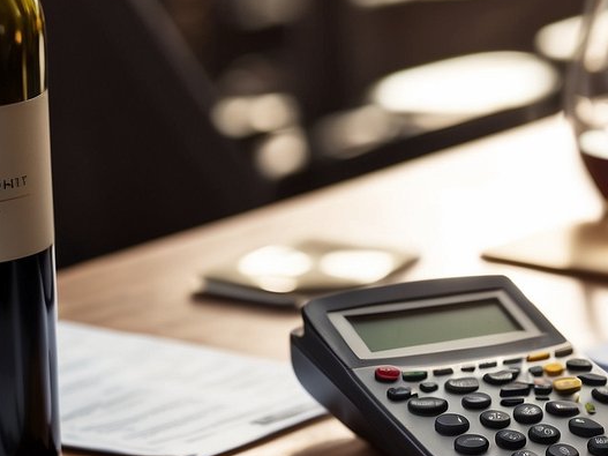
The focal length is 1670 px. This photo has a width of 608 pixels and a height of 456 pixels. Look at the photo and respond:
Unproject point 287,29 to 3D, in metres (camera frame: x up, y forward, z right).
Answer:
(0.55, 4.65, -0.04)

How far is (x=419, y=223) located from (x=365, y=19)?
11.1ft

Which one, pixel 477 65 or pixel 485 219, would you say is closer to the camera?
pixel 485 219

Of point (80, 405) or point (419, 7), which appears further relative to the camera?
point (419, 7)

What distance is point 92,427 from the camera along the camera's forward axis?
0.97m

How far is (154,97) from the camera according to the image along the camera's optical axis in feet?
6.71

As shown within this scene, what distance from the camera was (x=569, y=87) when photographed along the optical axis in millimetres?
1357

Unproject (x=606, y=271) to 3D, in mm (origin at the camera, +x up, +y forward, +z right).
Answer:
(-33, 1242, 226)

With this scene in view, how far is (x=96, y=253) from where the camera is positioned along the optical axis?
206 centimetres

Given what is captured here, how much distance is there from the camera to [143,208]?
2.06m

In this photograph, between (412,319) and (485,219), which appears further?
(485,219)

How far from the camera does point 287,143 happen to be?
13.1ft

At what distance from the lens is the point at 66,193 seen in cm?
202

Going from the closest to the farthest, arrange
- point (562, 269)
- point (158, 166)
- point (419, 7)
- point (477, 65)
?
point (562, 269) < point (158, 166) < point (477, 65) < point (419, 7)

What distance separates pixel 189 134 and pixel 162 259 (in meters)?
0.76

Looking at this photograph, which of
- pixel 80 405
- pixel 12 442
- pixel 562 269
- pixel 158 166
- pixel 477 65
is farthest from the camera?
pixel 477 65

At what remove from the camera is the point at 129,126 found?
6.71 feet

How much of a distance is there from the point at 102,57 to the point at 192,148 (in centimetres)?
16

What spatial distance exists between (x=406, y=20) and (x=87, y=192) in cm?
297

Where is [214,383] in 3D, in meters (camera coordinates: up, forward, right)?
(-0.10, 1.04, -0.06)

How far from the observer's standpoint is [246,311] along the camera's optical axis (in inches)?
47.3

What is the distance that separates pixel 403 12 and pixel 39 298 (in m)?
4.12

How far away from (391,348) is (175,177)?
45.7 inches
